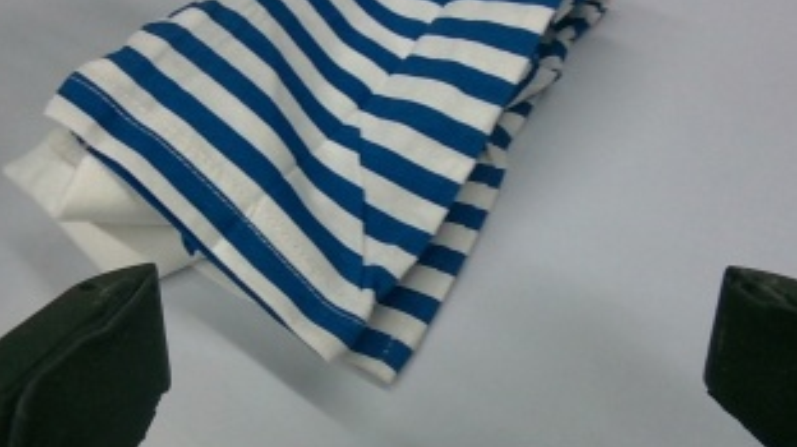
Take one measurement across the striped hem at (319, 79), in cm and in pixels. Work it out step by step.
Actual size ~ 12.8 cm
Endpoints: (186, 5), (503, 182)
Size in pixels = sqrt((503 - 186)**2 + (182 - 5)**2) = 363 px
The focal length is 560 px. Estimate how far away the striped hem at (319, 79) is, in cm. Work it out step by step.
Distance from the camera = focal length * actual size / size in pixels = 560 * 12.8 / 363 = 19.7 cm
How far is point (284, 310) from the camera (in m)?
0.16
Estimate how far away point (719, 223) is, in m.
0.18
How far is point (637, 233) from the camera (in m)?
0.18
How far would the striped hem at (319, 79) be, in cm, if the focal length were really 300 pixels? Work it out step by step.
Distance from the camera = focal length * actual size / size in pixels = 300 * 12.8 / 363 = 10.6 cm
